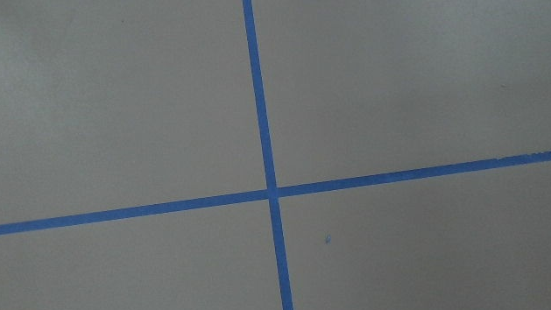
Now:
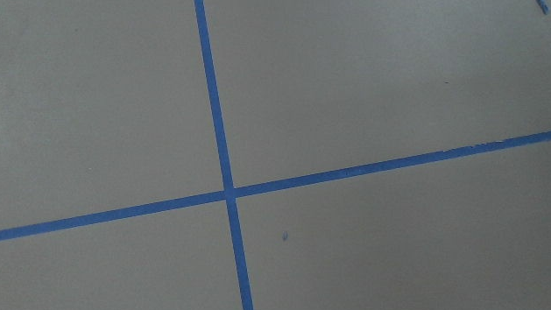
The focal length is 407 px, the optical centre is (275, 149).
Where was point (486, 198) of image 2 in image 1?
[541, 210]
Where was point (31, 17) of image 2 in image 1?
[79, 6]
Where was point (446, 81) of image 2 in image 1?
[503, 85]
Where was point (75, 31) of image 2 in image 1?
[122, 21]
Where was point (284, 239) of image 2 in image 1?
[326, 242]
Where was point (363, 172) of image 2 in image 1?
[411, 176]
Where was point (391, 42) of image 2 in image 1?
[445, 41]
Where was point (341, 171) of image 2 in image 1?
[388, 175]
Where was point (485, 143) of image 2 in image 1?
[542, 151]
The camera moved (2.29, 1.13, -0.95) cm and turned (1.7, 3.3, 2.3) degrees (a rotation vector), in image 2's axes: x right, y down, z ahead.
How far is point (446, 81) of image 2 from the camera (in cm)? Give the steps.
Match in image 1: (503, 85)
Lens distortion: small
Corrected for the turn = (503, 85) rotated by (-1.7, -3.3, -2.3) degrees = (470, 91)
Parallax in x = 470 − 446 = 24 px
Pixels from centre = 470 − 275 = 195 px
Depth = (focal length × move right − pixels from centre × move ahead) ÷ parallax = (407 × 2.29 − 195 × (-0.95)) ÷ 24 = (932.03 − (-185.25)) ÷ 24 = 1117.28 ÷ 24 = 46.6 cm
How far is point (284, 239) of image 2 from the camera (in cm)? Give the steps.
Match in image 1: (326, 242)
Lens distortion: small
Corrected for the turn = (326, 242) rotated by (-1.7, -3.3, -2.3) degrees = (307, 253)
Parallax in x = 307 − 284 = 23 px
Pixels from centre = 307 − 275 = 32 px
Depth = (focal length × move right − pixels from centre × move ahead) ÷ parallax = (407 × 2.29 − 32 × (-0.95)) ÷ 23 = (932.03 − (-30.4)) ÷ 23 = 962.43 ÷ 23 = 41.8 cm
